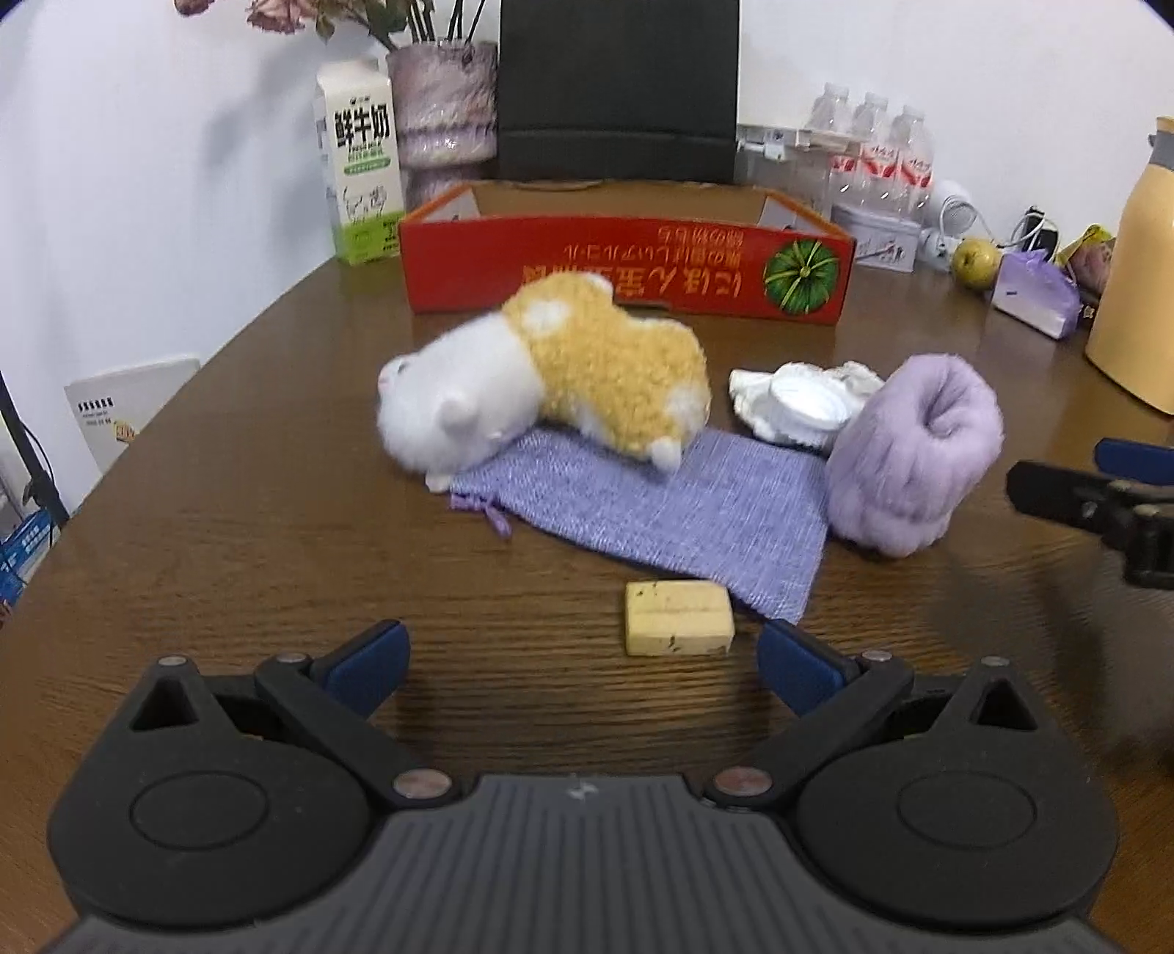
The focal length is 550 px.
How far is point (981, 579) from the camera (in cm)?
17.7
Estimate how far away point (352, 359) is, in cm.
32.6
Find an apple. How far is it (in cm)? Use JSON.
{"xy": [976, 257], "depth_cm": 49.5}
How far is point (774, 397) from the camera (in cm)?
22.9
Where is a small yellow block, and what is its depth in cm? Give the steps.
Position in the image: (678, 627)
Edge pixels: (623, 619), (733, 617)
Size in pixels = sqrt((733 - 623)^2 + (619 - 617)^2) = 110 px
Real size ≈ 3.3 cm
Distance = focal length * real size / size in pixels = 550 * 3.3 / 110 = 16.5 cm
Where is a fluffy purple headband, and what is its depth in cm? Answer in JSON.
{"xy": [914, 456], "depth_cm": 15.5}
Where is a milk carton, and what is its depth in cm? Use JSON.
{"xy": [360, 183], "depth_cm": 46.7}
